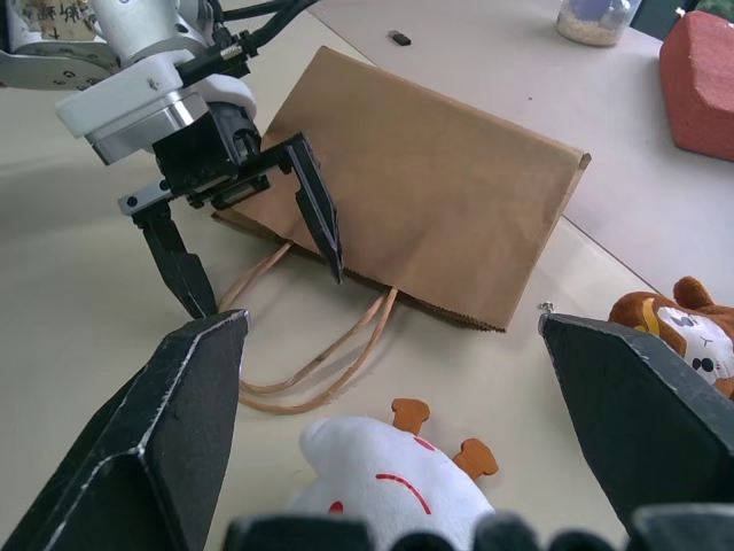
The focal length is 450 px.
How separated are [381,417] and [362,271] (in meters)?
0.088

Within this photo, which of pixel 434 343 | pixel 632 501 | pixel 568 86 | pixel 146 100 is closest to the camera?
pixel 632 501

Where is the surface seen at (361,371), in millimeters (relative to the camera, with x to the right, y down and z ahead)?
(0, 49, 231)

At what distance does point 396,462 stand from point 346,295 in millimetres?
120

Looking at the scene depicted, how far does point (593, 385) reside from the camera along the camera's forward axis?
8.3 centimetres

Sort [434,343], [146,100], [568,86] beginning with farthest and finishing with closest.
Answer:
[568,86]
[434,343]
[146,100]

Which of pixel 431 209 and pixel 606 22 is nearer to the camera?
pixel 431 209

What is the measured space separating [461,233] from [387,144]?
3.04 inches

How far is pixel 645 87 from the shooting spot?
1.621 feet

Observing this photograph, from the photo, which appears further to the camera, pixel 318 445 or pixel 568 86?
pixel 568 86

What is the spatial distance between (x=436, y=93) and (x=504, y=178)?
76mm

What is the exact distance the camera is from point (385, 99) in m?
0.303

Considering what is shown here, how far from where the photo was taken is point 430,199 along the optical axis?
278mm

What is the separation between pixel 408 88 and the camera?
304 mm

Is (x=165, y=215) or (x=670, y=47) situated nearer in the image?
(x=165, y=215)

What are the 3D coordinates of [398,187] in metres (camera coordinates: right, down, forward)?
(0.023, -0.054, 0.282)

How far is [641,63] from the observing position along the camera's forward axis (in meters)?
0.538

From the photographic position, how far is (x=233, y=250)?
28.0cm

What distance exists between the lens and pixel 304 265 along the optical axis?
27.4cm

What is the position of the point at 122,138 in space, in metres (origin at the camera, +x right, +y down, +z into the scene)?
(-0.093, -0.053, 0.175)

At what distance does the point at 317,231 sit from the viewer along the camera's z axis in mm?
242

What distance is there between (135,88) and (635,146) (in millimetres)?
416

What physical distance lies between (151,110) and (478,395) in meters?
0.192
